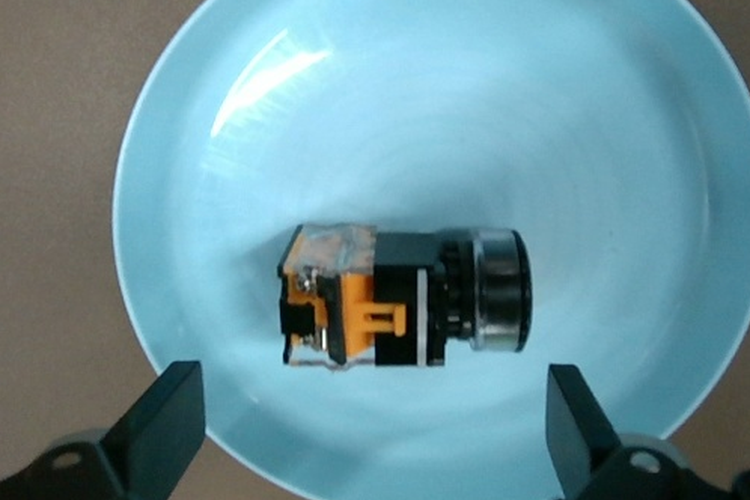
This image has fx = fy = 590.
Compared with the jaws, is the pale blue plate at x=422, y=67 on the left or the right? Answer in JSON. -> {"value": "right"}
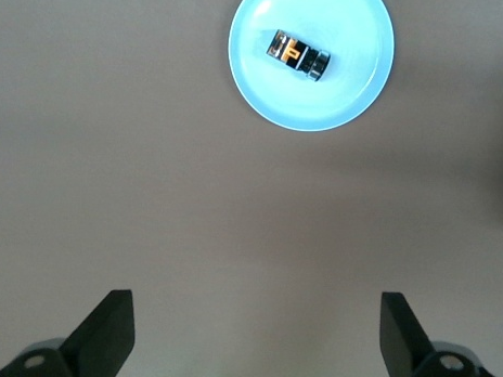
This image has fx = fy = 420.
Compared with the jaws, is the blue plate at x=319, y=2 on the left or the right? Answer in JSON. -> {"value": "right"}
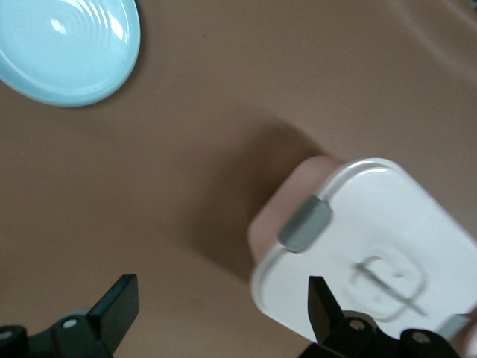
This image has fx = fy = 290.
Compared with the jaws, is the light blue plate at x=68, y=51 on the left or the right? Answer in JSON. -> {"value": "left"}
